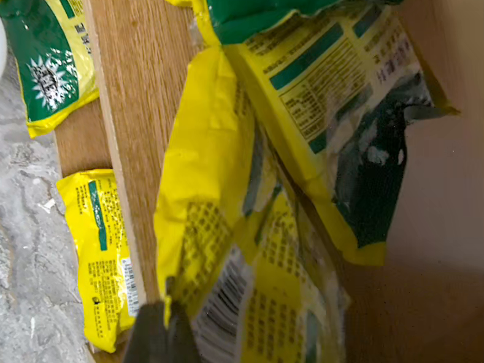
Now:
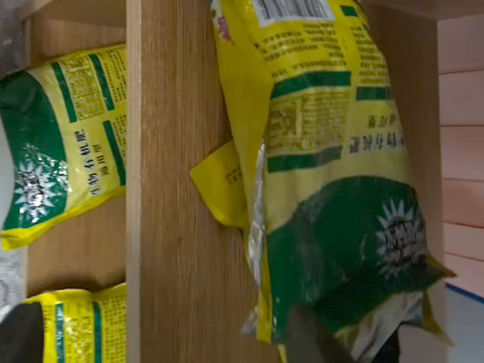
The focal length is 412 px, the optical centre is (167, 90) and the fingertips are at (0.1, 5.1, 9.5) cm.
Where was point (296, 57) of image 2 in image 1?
out of view
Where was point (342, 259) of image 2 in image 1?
out of view
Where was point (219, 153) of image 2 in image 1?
out of view
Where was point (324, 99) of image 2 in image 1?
out of view
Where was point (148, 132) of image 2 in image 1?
out of view
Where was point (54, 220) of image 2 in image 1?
[72, 106]
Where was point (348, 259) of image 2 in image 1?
out of view
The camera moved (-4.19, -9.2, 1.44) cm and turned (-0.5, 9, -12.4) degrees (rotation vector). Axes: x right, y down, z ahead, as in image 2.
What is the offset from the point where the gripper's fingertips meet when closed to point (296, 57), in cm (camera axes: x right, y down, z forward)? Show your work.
Match in image 1: out of view, so can't triangulate
Depth by eye ≈ 15.4 cm
Right of the camera = (x - centre x) · depth / focal length = (296 - 167) · 15.4 / 412 = 4.8 cm
Down from the camera = (y - centre y) · depth / focal length = (57 - 90) · 15.4 / 412 = -1.2 cm
From the fingertips = (right, down, depth) - fingertips = (4.8, -1.2, 15.4) - (0.1, 5.1, 9.5) = (4.7, -6.3, 5.9) cm
Between the fingers? no
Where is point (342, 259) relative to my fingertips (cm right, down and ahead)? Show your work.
Match in image 1: out of view, so can't triangulate
Depth by eye ≈ 16.1 cm
Right of the camera ≈ 6.9 cm
Down from the camera ≈ 6.2 cm
From the fingertips = (right, down, depth) - fingertips = (6.9, 6.2, 16.1) - (0.1, 5.1, 9.5) = (6.8, 1.1, 6.6) cm
Between the fingers? no
